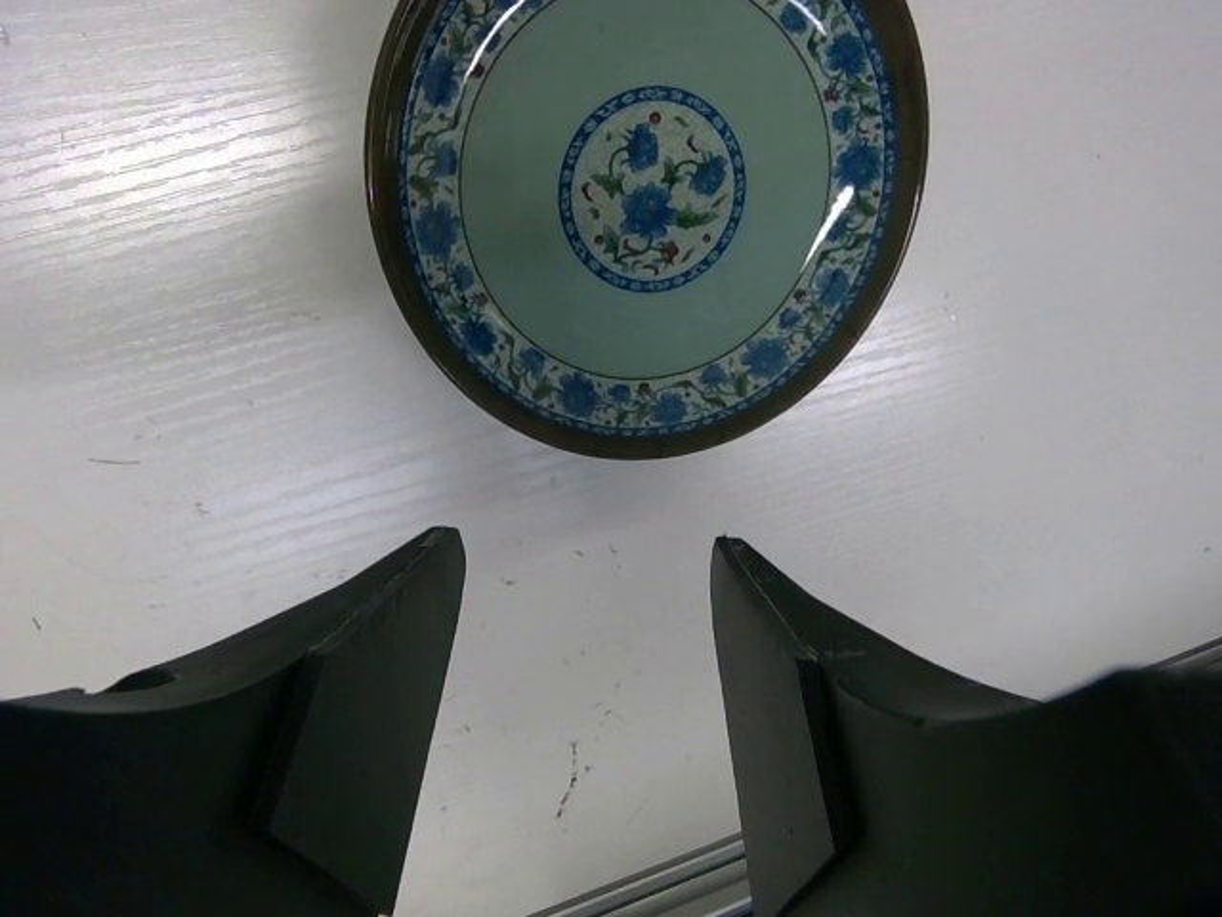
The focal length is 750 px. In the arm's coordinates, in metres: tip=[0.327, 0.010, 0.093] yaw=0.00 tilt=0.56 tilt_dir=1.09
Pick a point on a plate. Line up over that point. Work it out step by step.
Plate: pixel (642, 205)
Where the gripper would land: (525, 437)
Error right in the image ≈ 0.036 m
Error up in the image ≈ 0.059 m
Image right, in the arm's axes = (cos(yaw), sin(yaw)) = (cos(0.00), sin(0.00)) = (1.000, 0.000)
Image up, in the arm's axes = (-sin(yaw), cos(yaw)) = (0.000, 1.000)
Move = error right × image right + error up × image up = 0.036 × (1.000, 0.000) + 0.059 × (0.000, 1.000) = (0.036, 0.059) m
New position = tip + move = (0.327, 0.010) + (0.036, 0.059) = (0.363, 0.069) m
Distance to move = √(0.036² + 0.059²) = 0.069 m
Lined up before moving (within 0.02 m)? 0.069 ≥ 0.02, so no
